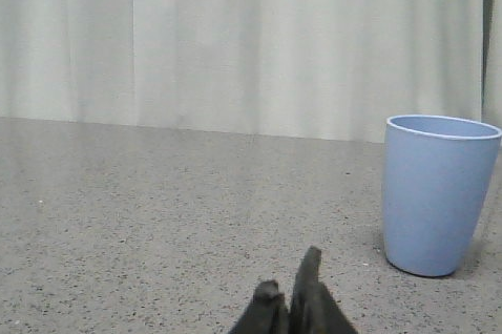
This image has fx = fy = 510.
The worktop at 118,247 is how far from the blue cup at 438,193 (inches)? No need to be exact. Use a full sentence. The real-world distance between the blue cup at 438,193 and the worktop at 118,247 is approximately 9 in.
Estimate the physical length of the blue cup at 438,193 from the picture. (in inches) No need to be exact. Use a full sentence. Taking its longest dimension, the blue cup at 438,193 measures about 5 in.
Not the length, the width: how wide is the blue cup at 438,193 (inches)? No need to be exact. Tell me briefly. Measured across, the blue cup at 438,193 comes to 3 in.
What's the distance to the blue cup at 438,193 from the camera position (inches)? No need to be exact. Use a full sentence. From where the picture was taken, the blue cup at 438,193 is about 13 in away.
